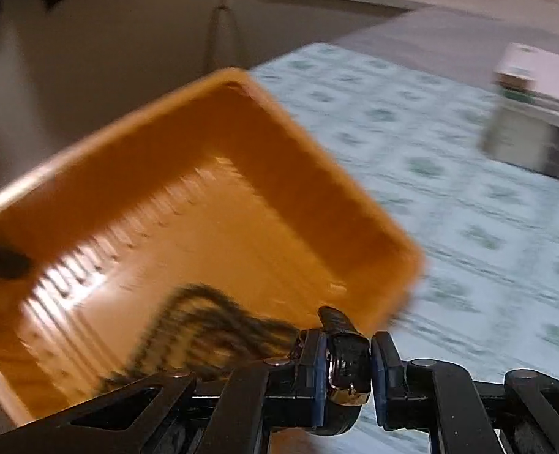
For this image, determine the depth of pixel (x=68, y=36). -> 1241 mm
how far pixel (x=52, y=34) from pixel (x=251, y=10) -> 806 mm
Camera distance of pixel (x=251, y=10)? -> 1678 mm
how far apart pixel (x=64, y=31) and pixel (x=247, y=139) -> 1218 mm
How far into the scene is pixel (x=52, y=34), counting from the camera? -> 1196 mm
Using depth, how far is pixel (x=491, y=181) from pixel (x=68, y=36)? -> 1314 mm
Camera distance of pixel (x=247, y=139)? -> 352 mm
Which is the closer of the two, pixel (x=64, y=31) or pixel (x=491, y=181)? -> pixel (x=491, y=181)
